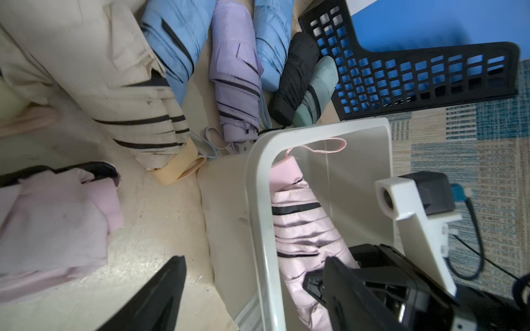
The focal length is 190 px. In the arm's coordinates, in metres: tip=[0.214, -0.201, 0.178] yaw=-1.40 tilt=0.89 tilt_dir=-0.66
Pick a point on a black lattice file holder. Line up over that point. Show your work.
Black lattice file holder: at (415, 79)
Spot straight below the gripper: (164, 217)
Gap right in the image ≈ 0.378 m
Gap up in the image ≈ 0.209 m
Image right, in the arm's axes = (cos(yaw), sin(yaw)) = (cos(-1.40), sin(-1.40)) = (0.170, -0.985)
Image up, in the arm's axes = (-sin(yaw), cos(yaw)) = (0.985, 0.170)
Move = gap right · image right + gap up · image up = 0.378 · (0.170, -0.985) + 0.209 · (0.985, 0.170) = (0.270, -0.337) m
Goal = tip + move = (0.214, -0.201) + (0.270, -0.337) = (0.484, -0.538) m
Length of the move = √(0.270² + (-0.337)²) = 0.432 m
Lined up before the move (within 0.02 m)? 0.432 ≥ 0.02, so no
